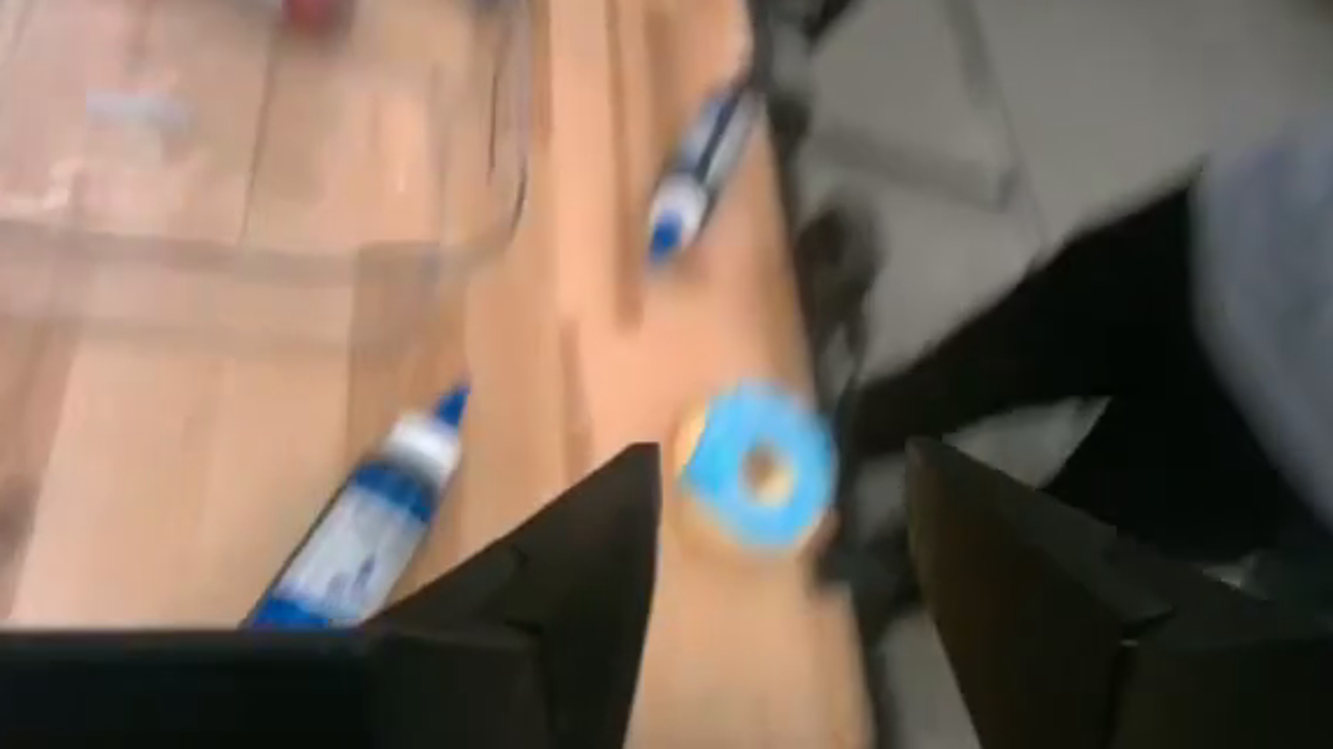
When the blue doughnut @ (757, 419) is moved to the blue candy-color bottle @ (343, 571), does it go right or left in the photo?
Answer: left
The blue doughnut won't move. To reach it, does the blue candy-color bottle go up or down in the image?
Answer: up
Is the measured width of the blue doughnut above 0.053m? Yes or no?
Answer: Yes.
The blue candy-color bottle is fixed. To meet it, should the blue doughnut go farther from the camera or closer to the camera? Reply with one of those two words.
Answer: closer
